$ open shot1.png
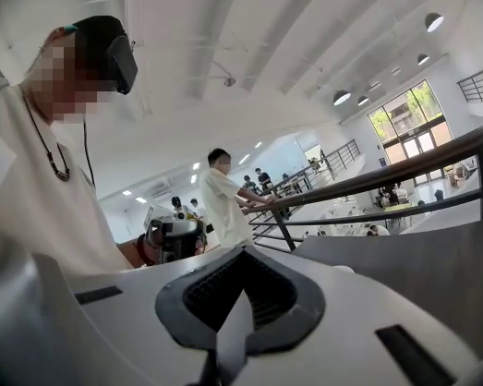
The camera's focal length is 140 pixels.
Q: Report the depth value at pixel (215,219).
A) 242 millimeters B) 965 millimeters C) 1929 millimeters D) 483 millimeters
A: B
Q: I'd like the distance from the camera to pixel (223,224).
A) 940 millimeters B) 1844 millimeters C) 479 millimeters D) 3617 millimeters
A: A
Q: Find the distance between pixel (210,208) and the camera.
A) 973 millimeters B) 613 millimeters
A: A
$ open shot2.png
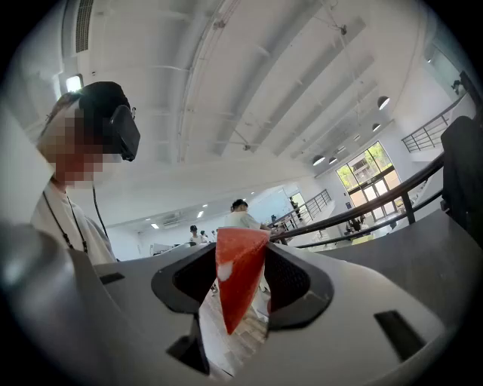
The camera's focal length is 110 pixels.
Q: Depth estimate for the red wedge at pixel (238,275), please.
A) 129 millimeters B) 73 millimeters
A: B
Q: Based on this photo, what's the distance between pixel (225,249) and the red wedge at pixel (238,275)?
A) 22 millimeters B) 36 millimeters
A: A
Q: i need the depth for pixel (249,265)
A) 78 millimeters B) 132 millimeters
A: A
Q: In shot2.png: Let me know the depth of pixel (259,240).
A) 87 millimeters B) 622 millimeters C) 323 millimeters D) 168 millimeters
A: A
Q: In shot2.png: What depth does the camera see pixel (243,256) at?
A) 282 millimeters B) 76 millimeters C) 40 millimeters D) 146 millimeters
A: B
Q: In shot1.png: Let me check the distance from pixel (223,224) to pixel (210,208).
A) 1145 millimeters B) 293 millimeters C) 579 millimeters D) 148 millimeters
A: D
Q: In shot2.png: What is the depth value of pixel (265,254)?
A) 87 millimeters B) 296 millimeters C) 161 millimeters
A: A
